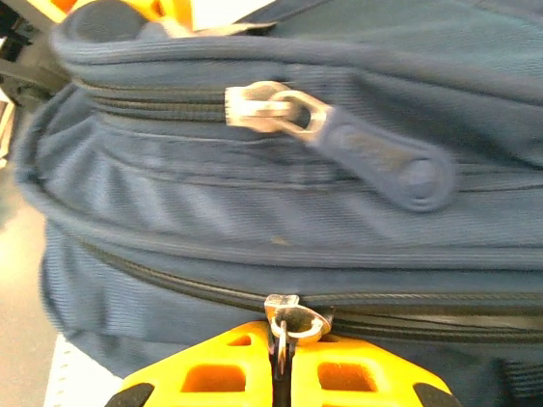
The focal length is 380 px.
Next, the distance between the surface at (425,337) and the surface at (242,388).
It comes to 4.2 cm.
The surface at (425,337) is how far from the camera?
About 8.2 cm from the camera.
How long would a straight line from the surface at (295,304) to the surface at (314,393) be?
About 2.2 cm, straight-line.
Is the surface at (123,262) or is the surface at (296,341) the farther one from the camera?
The farther one is the surface at (123,262).
